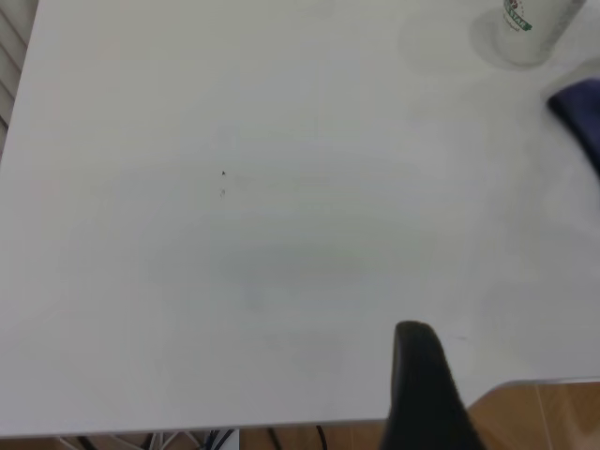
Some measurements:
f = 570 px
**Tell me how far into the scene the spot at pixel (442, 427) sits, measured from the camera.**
The spot at pixel (442, 427) sits about 85 millimeters away.

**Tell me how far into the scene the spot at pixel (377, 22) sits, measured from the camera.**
The spot at pixel (377, 22) sits about 638 millimeters away.

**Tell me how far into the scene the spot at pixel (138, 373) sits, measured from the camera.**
The spot at pixel (138, 373) sits about 479 millimeters away.

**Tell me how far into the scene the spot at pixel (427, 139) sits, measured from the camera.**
The spot at pixel (427, 139) sits about 571 millimeters away.

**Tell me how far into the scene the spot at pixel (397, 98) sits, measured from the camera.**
The spot at pixel (397, 98) sits about 593 millimeters away.

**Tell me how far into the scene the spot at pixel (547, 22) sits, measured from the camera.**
The spot at pixel (547, 22) sits about 542 millimeters away.

